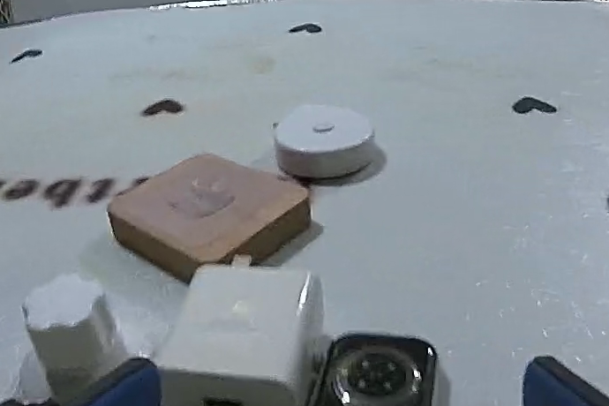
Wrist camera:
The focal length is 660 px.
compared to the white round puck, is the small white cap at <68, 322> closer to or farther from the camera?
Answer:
closer
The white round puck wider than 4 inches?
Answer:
no
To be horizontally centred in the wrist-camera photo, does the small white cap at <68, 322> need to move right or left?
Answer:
right
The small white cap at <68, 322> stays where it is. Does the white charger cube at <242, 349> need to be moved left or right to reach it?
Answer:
left
